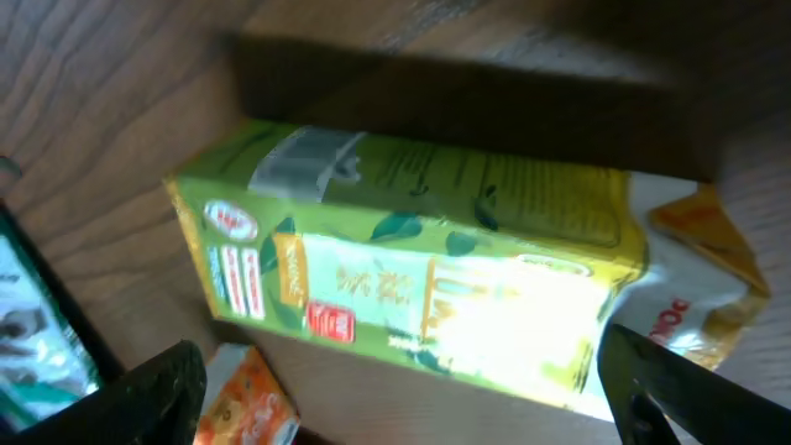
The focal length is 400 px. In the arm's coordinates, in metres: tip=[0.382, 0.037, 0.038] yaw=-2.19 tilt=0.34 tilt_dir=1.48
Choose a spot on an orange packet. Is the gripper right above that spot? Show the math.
Orange packet: at (249, 415)
Going straight down, the gripper lands at: (405, 330)
Error right in the picture: about -0.085 m
Error up in the picture: about -0.113 m
Picture right, in the arm's axes = (cos(yaw), sin(yaw)) = (cos(-2.19), sin(-2.19)) = (-0.580, -0.814)
Picture up, in the arm's axes = (-sin(yaw), cos(yaw)) = (0.814, -0.580)
Move = error right * picture right + error up * picture up = -0.085 * (-0.580, -0.814) + (-0.113) * (0.814, -0.580) = (-0.043, 0.135) m
New position = tip + move = (0.382, 0.037) + (-0.043, 0.135) = (0.339, 0.172) m
Length of the move = sqrt((-0.043)^2 + 0.135^2) = 0.142 m
Lined up (within 0.02 m)? 0.142 >= 0.02, so no
